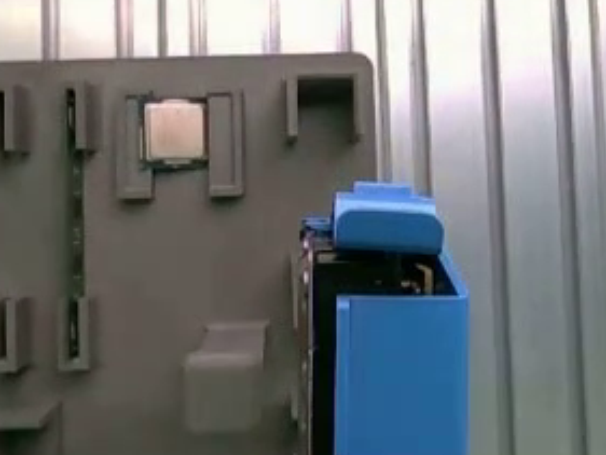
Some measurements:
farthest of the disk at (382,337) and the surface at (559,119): the surface at (559,119)
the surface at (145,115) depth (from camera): 43.7 cm
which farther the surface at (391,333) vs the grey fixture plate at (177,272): the grey fixture plate at (177,272)
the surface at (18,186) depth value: 44.7 cm
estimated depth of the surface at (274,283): 45.2 cm
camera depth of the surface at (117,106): 43.9 cm
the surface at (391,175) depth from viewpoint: 46.0 cm
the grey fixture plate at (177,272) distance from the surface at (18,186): 9.5 cm
